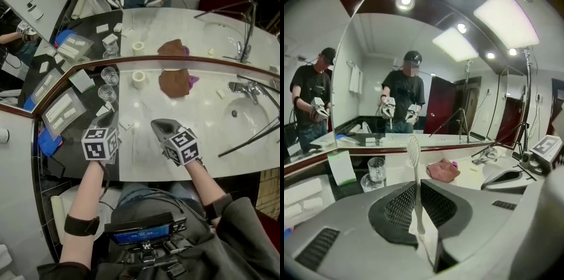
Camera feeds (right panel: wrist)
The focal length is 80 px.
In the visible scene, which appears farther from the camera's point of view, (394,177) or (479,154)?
(479,154)

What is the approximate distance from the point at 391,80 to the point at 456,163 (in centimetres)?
107.6

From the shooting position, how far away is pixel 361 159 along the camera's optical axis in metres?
0.33

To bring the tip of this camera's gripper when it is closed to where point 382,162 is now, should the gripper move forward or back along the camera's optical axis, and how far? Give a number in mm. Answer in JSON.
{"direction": "forward", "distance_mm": 236}

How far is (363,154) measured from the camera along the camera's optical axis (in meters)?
0.33

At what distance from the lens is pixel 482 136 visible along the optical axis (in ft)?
4.28

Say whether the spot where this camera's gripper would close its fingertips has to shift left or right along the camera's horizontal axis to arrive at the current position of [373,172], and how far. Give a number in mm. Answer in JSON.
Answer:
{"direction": "left", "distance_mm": 205}

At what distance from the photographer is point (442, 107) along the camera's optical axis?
186.6 centimetres

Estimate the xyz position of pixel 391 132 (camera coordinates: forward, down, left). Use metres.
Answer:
(1.002, -0.095, 0.408)

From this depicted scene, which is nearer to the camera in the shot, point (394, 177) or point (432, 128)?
point (394, 177)

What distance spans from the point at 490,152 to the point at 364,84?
2.10 metres

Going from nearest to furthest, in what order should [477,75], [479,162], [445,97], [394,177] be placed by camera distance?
[394,177] → [479,162] → [477,75] → [445,97]

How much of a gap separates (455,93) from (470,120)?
863 millimetres

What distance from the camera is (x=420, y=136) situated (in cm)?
100.5

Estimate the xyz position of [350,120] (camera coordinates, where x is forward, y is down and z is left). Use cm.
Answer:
(92.1, -27.6, 106.7)

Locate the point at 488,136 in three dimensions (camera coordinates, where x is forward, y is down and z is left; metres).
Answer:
(1.213, -0.064, -1.080)

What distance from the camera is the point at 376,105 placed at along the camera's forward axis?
1.41 metres

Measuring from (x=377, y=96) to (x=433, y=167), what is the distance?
5.421 ft

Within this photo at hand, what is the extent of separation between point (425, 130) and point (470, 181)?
157.2 centimetres

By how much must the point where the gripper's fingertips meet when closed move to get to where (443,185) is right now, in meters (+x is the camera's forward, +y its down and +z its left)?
(-0.022, 0.002, -0.025)

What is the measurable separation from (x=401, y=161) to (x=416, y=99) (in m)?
0.85

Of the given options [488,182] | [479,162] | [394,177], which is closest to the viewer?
[488,182]

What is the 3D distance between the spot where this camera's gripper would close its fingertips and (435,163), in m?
0.42

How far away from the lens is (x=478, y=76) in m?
1.22

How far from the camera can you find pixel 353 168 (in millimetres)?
331

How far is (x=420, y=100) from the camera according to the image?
998 millimetres

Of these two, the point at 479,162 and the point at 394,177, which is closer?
the point at 394,177
